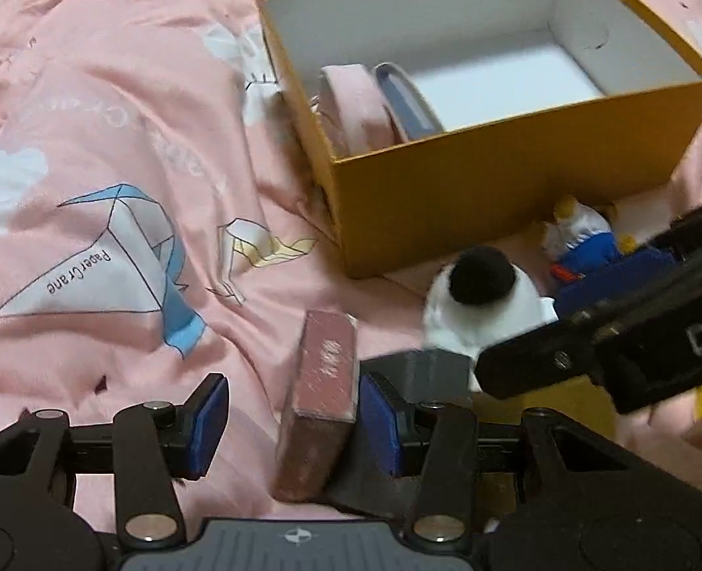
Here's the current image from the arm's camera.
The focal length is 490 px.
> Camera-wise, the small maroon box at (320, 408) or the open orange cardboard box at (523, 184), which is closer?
the small maroon box
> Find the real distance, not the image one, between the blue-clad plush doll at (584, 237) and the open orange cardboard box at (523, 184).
55 mm
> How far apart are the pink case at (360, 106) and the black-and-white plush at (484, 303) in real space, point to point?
120 mm
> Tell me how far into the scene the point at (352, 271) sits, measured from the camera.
315 mm
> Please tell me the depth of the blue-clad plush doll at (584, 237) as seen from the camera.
292 mm
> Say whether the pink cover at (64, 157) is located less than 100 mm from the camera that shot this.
no
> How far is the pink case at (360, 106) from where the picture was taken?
247 mm
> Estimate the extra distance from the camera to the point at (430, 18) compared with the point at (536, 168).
126 mm
